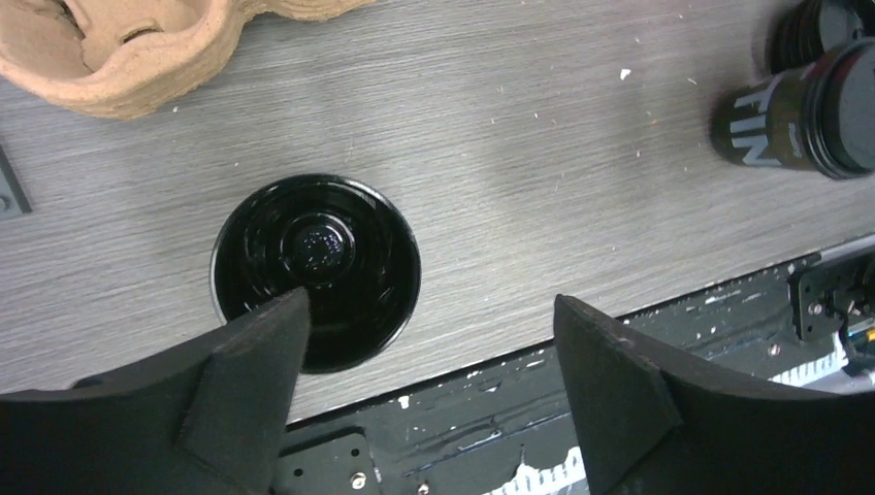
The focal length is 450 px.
Q1. left or right to line up w/ the black cup near (x=794, y=123)?
A1. right

Q2. Which way is the black round lid near (x=848, y=102) from the fingertips, left or right, and how far? Roughly is fine.
A2. 10 inches right

Q3. How far past the fingertips, in the pointing direction, is the black round lid near (x=848, y=102)? Roughly is fine.
A3. ~6 inches

